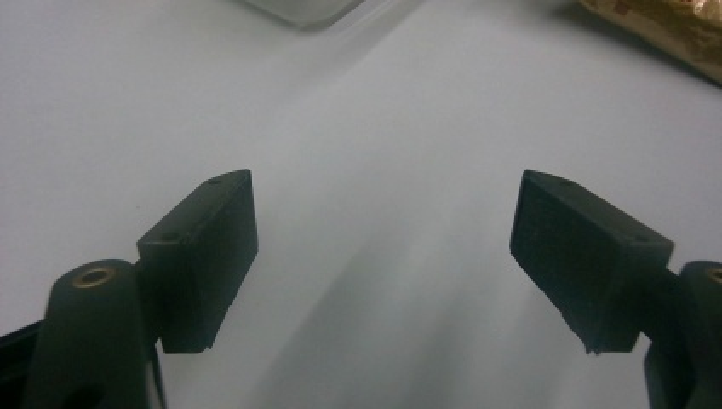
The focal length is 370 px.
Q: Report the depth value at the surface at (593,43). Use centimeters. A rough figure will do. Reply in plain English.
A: Approximately 20 cm.
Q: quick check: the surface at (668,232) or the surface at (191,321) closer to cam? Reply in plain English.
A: The surface at (191,321), I think.
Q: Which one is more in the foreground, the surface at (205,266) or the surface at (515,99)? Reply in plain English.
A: The surface at (205,266), by the look of it.
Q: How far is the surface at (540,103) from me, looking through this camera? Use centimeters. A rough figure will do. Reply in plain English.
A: About 17 cm.
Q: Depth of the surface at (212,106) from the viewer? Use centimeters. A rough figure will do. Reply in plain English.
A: Around 18 cm.
